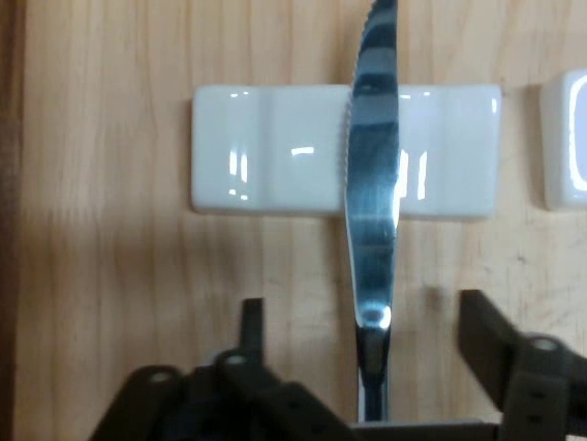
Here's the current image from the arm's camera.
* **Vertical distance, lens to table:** 22 cm
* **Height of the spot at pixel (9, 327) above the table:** 9 cm
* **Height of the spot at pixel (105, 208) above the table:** 0 cm
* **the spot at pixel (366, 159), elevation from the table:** 2 cm
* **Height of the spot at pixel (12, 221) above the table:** 9 cm
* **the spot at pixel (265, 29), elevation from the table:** 0 cm
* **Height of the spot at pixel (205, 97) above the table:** 2 cm
